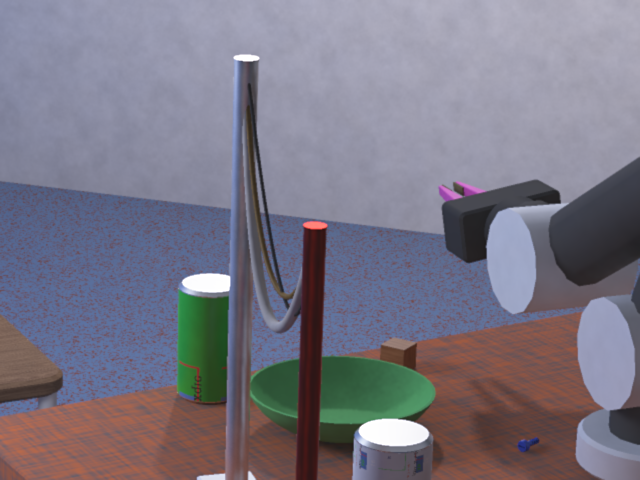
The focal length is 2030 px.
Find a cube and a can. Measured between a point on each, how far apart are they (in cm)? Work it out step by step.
Cube: at (399, 352), depth ~ 217.2 cm
Can: at (203, 339), depth ~ 204.9 cm
Gap across the image ~ 20.4 cm
Depth gap = 217.2 - 204.9 = 12.3 cm
Distance = sqrt(gap across the image**2 + depth gap**2) = sqrt(20.4**2 + 12.3**2) = 23.8 cm
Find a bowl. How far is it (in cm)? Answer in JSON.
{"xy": [344, 394], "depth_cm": 208.7}
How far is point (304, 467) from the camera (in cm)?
160.7
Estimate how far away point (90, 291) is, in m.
4.82
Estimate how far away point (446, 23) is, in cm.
522.1
